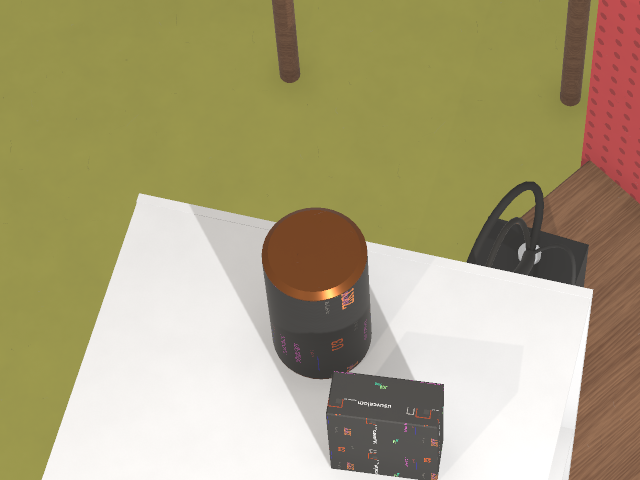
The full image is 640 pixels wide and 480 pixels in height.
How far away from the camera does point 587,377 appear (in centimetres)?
226.1

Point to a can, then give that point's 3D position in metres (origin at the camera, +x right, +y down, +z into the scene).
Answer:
[318,292], at (-0.001, 0.032, 1.446)

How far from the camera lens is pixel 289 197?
10.163 feet

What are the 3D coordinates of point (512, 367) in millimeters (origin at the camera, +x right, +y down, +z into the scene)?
(127, 84, 1550)

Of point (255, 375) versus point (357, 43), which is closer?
point (255, 375)

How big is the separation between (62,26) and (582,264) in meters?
1.279

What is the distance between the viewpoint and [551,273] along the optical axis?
2.147 metres

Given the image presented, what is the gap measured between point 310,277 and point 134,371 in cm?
17.3

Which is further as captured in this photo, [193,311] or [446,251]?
[446,251]

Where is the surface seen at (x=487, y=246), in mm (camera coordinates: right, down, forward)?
(154, 6, 2164)

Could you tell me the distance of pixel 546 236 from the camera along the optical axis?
2166mm

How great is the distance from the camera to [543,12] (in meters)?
3.220

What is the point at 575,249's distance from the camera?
2158 millimetres

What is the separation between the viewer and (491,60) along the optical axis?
3.186 metres

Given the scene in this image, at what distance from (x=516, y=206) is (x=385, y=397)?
1.649 metres

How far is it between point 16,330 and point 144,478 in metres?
1.524

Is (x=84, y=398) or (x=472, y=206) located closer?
(x=84, y=398)

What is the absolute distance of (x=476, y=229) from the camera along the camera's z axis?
120.59 inches
